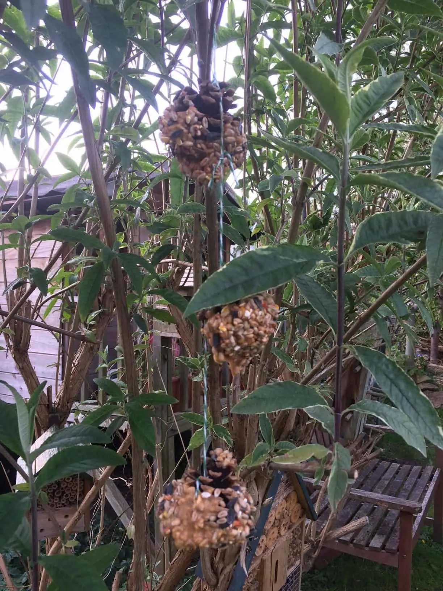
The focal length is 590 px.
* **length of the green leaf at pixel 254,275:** 11.5 cm
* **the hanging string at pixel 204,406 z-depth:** 53.9 cm
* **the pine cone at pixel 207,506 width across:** 7.5 cm
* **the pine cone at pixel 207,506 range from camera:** 50.5 cm
